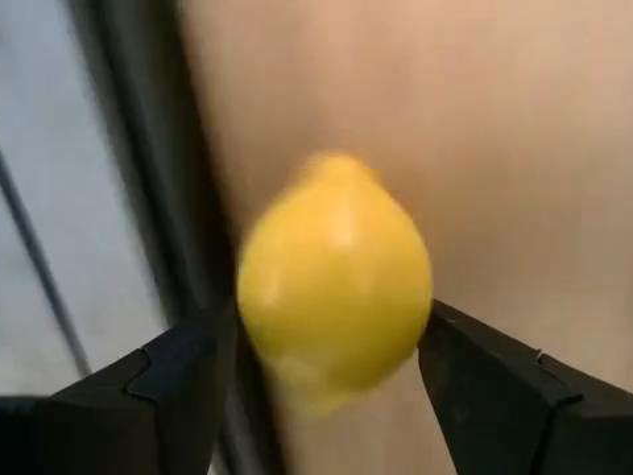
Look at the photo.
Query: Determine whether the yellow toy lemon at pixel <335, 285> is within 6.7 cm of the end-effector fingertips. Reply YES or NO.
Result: YES
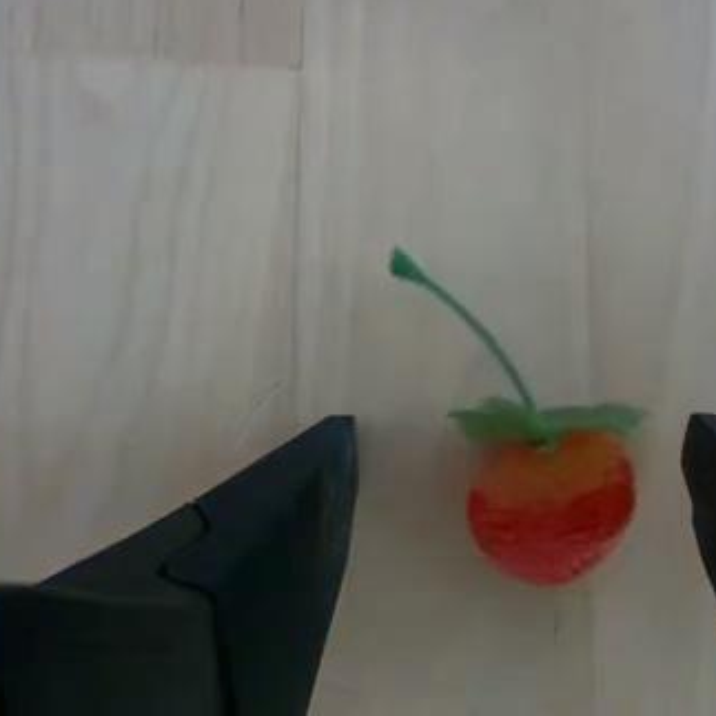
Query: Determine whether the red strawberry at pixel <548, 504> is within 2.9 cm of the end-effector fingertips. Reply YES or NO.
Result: YES
